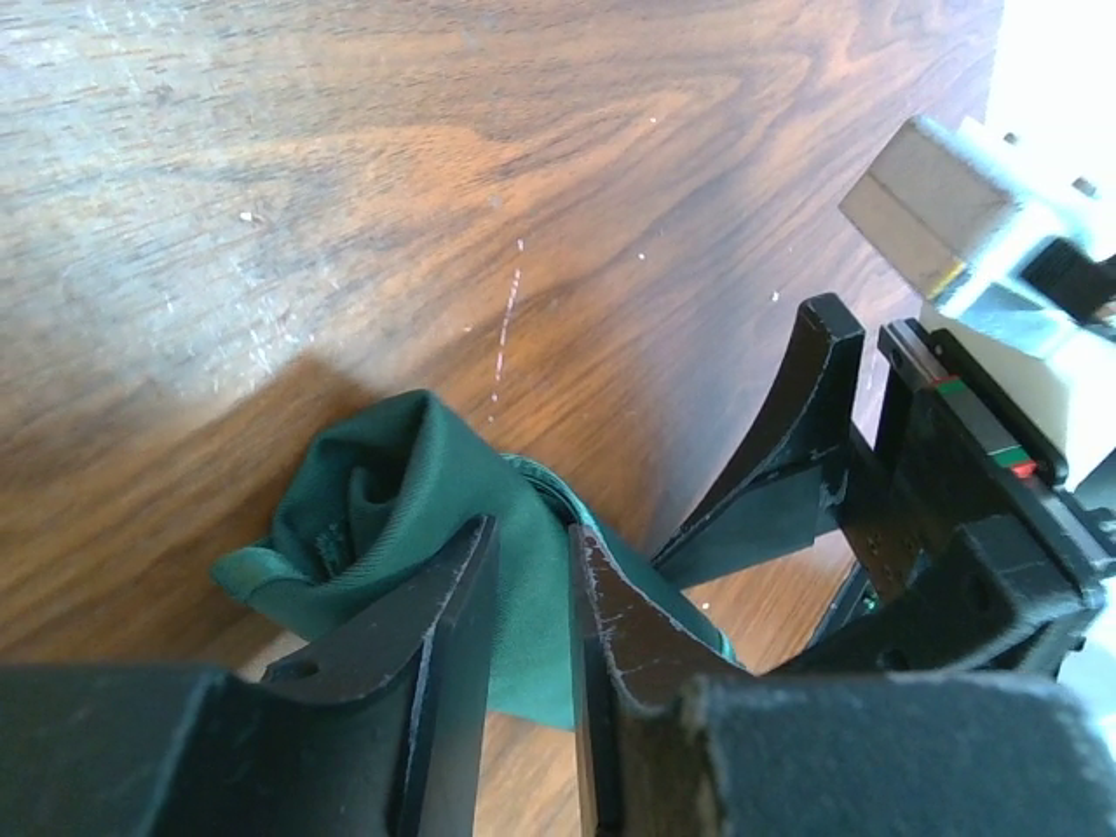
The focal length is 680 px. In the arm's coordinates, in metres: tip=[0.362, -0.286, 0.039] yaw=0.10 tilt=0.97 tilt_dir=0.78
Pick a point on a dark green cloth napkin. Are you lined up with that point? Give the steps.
Dark green cloth napkin: at (405, 492)
Going straight down, the gripper lands at: (508, 526)
Error right in the image: about -0.029 m
Error up in the image: about 0.018 m
Image right, in the arm's axes = (cos(yaw), sin(yaw)) = (cos(0.10), sin(0.10)) = (0.995, 0.100)
Image up, in the arm's axes = (-sin(yaw), cos(yaw)) = (-0.100, 0.995)
Move = error right * image right + error up * image up = -0.029 * (0.995, 0.100) + 0.018 * (-0.100, 0.995) = (-0.031, 0.015) m
Goal = tip + move = (0.362, -0.286) + (-0.031, 0.015) = (0.331, -0.271) m
Length of the move = sqrt((-0.031)^2 + 0.015^2) = 0.034 m
Lined up (within 0.02 m)? 0.034 >= 0.02, so no
